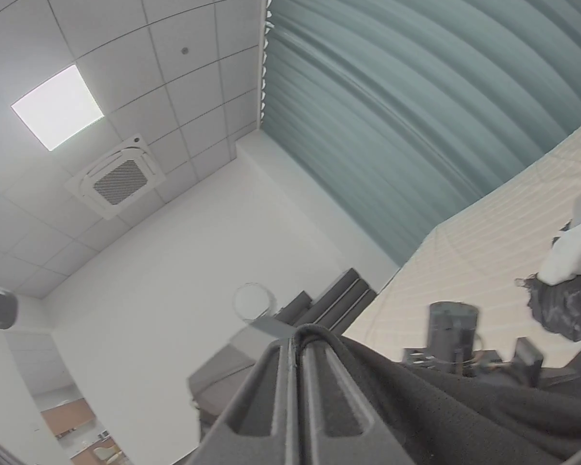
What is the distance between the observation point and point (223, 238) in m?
3.355

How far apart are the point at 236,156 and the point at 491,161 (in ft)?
11.001

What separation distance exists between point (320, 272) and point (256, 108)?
2.406 m

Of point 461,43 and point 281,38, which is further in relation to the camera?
point 281,38

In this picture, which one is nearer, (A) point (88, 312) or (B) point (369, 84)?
(B) point (369, 84)

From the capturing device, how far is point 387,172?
7.447ft

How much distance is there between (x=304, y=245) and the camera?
3.423m

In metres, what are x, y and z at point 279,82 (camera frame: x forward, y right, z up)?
(2.584, -0.129, 1.721)

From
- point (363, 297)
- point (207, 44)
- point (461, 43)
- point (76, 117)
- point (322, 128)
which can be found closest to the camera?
point (461, 43)

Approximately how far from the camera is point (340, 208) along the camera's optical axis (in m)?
3.278

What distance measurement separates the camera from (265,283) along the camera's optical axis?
3.227m

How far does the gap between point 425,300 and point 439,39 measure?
152.2 cm

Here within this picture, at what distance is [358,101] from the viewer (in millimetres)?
1980

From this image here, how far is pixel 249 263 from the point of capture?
3287mm

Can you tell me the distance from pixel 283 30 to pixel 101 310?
13.167ft

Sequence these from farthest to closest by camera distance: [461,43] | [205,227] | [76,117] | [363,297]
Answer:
[205,227]
[363,297]
[76,117]
[461,43]

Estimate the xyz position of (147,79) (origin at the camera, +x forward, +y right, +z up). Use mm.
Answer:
(1770, -1267, 1318)

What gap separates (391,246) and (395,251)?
87 millimetres

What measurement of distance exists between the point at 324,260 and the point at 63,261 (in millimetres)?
3506

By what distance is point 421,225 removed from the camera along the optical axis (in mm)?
2352

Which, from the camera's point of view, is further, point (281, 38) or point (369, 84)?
point (281, 38)

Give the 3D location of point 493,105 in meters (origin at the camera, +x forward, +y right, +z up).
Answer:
(1.161, 1.264, 0.756)

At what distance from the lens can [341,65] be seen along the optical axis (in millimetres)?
1828
